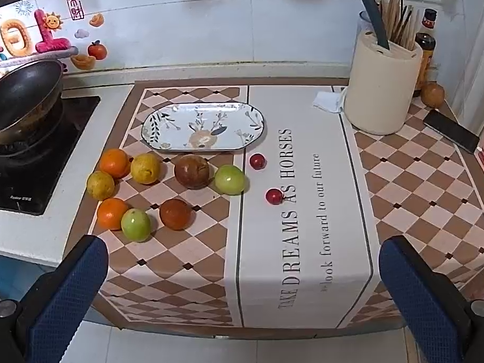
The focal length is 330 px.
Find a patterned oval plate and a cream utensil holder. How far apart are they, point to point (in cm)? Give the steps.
Patterned oval plate: pixel (188, 127), depth ≈ 75.8 cm
Cream utensil holder: pixel (382, 84), depth ≈ 63.1 cm
Offset across the image ≈ 42.7 cm
Depth offset = 75.8 - 63.1 = 12.7 cm
Straight-line distance = sqrt(offset across the image^2 + depth offset^2) = sqrt(42.7^2 + 12.7^2) = 44.5 cm
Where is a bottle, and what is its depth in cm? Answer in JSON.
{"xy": [426, 38], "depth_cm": 69.1}
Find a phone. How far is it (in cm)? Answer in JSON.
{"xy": [435, 120], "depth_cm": 73.5}
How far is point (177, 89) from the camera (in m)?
0.88
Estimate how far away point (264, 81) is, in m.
0.89
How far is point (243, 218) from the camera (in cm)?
58.5
